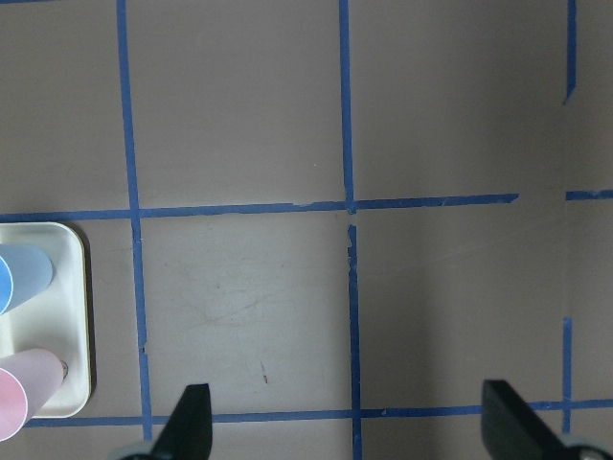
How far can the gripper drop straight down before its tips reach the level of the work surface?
13.2 inches
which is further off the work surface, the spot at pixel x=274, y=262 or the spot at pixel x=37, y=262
the spot at pixel x=37, y=262
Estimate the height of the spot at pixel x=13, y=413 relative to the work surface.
3.1 inches
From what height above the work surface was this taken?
19.3 inches
